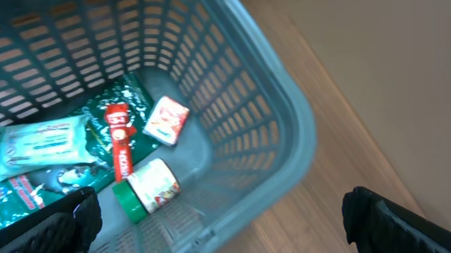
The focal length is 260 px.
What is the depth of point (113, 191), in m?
0.385
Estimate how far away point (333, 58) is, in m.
0.638
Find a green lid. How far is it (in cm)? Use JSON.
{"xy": [124, 193], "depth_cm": 38.2}
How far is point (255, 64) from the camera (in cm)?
30.1
